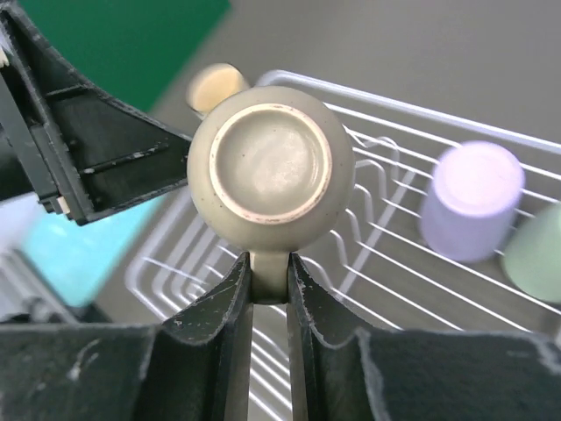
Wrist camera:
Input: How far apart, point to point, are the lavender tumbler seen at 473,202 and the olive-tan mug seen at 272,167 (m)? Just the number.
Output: 0.198
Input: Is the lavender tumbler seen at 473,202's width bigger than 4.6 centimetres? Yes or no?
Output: yes
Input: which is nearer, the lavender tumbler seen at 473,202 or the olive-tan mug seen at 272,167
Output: olive-tan mug
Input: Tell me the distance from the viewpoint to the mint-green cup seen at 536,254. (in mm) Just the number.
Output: 275
